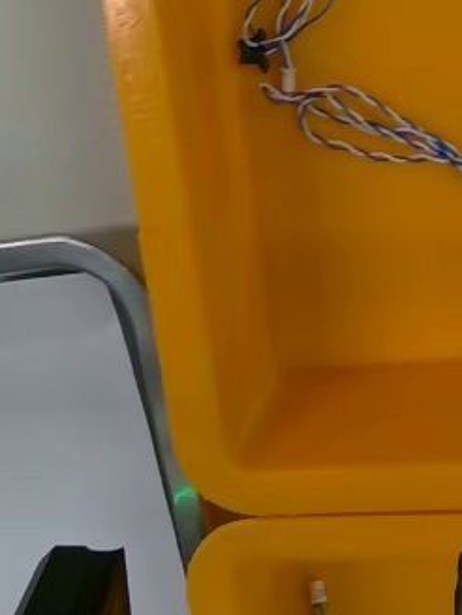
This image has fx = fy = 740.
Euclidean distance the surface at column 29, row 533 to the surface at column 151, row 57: 23cm
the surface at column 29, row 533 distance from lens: 35cm
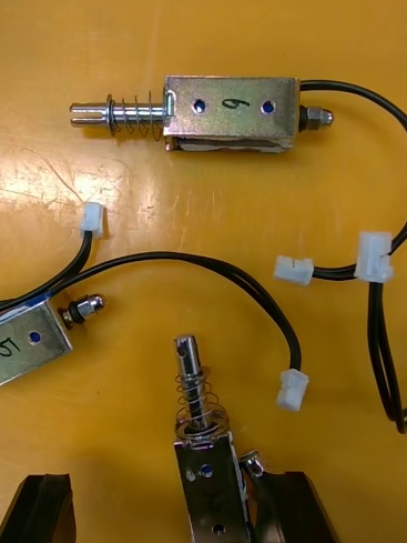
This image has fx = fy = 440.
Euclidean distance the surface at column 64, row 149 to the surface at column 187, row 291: 5cm
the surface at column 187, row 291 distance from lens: 11cm
